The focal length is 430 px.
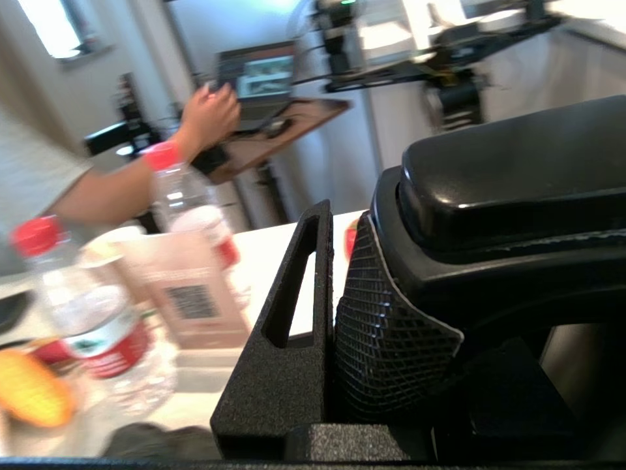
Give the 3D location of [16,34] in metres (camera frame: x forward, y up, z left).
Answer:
(2.749, 1.259, 1.856)

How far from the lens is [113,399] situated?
16.35 inches

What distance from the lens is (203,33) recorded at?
1.578 m

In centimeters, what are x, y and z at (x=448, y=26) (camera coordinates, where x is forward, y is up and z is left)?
(130.7, 65.4, -42.5)

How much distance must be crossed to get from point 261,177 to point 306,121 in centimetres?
31.4

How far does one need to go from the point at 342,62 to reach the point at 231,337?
1164 millimetres

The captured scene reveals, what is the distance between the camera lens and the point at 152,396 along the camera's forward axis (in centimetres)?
42.2

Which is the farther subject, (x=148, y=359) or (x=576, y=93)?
(x=576, y=93)

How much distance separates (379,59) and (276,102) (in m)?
0.464

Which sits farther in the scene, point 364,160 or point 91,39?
point 91,39

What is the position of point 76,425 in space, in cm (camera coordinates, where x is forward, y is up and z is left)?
(43.3, -19.2, 23.8)

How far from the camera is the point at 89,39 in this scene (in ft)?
12.062

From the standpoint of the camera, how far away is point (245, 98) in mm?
1479

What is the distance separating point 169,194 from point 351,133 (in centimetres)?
143.5

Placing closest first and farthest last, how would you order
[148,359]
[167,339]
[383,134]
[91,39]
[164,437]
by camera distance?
[164,437], [148,359], [167,339], [383,134], [91,39]

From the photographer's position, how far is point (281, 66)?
142.7 cm

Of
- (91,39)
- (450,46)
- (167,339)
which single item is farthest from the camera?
(91,39)

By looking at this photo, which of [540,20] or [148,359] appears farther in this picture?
[540,20]

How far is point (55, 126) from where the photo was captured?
2859 mm

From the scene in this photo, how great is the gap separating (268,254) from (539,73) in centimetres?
131.3

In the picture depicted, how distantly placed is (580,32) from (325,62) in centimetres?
76.4

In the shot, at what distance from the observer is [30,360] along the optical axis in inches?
18.61

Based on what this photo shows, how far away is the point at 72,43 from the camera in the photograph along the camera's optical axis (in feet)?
11.432
